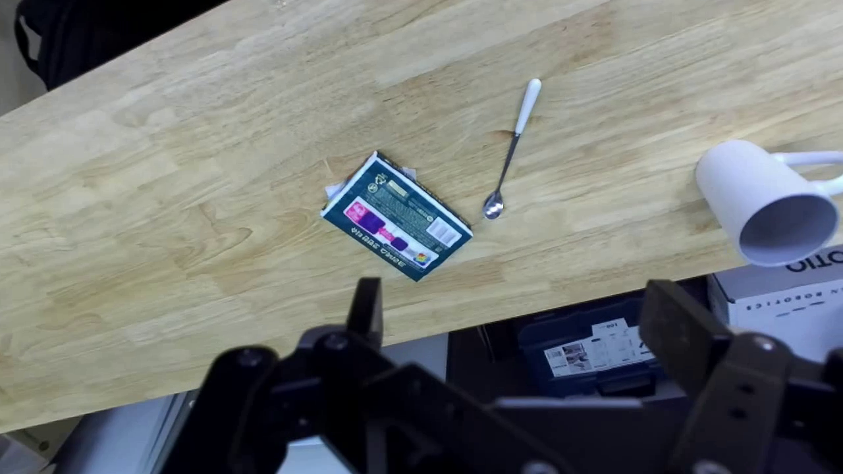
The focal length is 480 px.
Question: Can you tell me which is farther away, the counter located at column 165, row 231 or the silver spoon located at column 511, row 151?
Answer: Looks like the counter.

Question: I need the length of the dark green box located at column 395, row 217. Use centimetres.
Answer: Roughly 15.9 centimetres.

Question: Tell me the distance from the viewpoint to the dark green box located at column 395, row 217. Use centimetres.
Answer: That's 58.8 centimetres.

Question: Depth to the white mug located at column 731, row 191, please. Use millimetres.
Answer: It's roughly 475 millimetres from the lens.

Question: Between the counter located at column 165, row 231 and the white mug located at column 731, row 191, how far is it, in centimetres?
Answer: Around 69.1 centimetres, point to point.

